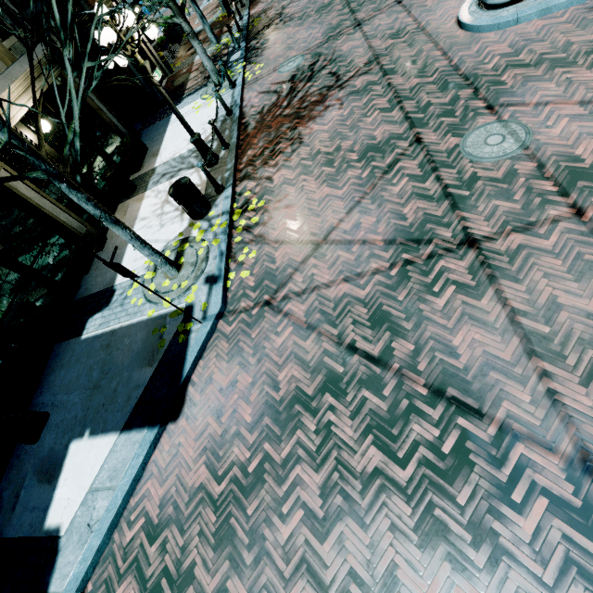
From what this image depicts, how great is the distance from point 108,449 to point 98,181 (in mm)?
8362

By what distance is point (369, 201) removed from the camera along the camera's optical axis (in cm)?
562

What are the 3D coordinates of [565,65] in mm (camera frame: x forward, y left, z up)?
(5340, -4848, 4163)

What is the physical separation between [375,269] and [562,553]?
366 centimetres

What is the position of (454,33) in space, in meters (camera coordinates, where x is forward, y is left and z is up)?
(7.22, -3.85, 6.40)

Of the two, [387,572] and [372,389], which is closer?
[387,572]

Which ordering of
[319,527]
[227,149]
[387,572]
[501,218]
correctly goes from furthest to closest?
[227,149]
[501,218]
[319,527]
[387,572]

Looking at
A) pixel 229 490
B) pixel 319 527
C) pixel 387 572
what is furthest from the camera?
pixel 229 490

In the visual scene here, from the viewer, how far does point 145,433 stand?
192 inches

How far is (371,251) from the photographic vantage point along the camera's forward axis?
504 centimetres

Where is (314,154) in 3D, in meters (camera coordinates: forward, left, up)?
(7.10, -0.43, 3.40)

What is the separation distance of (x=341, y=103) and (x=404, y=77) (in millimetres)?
1566

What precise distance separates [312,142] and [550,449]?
728 centimetres

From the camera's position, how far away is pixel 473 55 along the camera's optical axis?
6.54 metres

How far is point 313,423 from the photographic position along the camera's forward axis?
4.02m

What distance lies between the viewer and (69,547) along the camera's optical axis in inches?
174

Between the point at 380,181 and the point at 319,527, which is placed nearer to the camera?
the point at 319,527

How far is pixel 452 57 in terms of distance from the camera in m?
6.79

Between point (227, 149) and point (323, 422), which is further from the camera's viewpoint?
point (227, 149)

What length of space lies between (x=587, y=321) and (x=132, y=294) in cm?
809

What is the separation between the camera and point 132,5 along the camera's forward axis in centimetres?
905

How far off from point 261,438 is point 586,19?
961 cm

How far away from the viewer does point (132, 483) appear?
457cm
